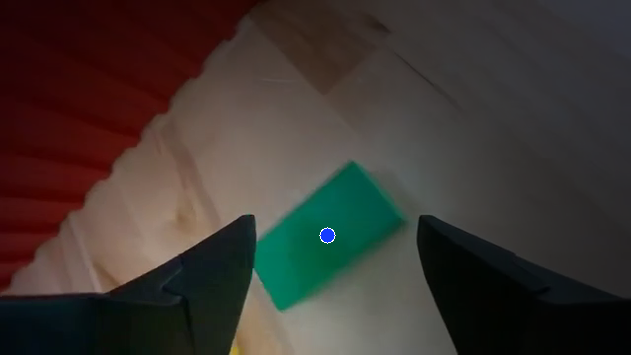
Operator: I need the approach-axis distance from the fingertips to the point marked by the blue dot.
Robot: ~15 millimetres.
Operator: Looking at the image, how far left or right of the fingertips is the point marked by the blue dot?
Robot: Left 5 millimetres.
